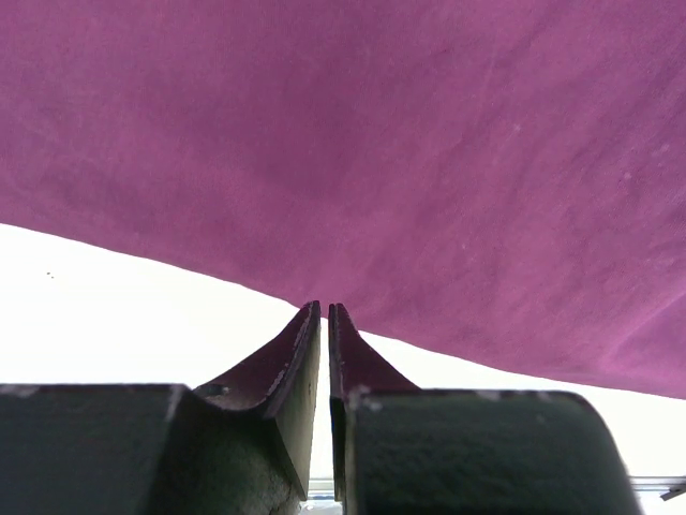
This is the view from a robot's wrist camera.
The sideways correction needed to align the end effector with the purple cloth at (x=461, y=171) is 59 mm right.
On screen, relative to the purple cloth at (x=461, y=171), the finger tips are lower.
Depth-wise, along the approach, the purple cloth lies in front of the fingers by 74 mm.
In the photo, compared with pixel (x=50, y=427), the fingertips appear higher.
